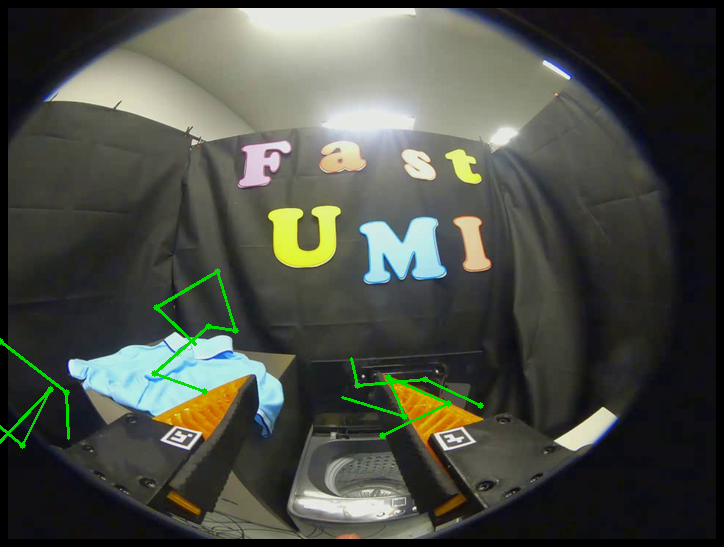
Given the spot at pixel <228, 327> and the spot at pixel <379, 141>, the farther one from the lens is the spot at pixel <379, 141>.
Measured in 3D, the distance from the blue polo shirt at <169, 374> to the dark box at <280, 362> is 0.216 m.
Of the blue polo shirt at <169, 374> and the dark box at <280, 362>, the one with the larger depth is the dark box.
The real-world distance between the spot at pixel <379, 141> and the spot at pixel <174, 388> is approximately 1.399 m.
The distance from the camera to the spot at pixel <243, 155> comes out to 1.039 m.
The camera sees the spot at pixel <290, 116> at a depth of 2.325 m.
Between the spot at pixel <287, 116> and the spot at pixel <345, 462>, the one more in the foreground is the spot at pixel <345, 462>.
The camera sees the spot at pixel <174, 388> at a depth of 0.214 m.
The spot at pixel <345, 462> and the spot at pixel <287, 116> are 3.488 m apart.
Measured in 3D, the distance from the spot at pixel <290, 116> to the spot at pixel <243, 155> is 2.023 m.
